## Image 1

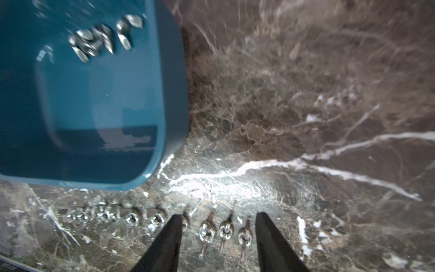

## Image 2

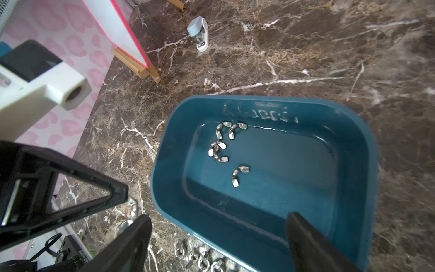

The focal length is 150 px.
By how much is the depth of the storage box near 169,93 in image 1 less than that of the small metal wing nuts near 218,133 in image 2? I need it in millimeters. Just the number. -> 155
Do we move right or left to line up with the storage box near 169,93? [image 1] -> left
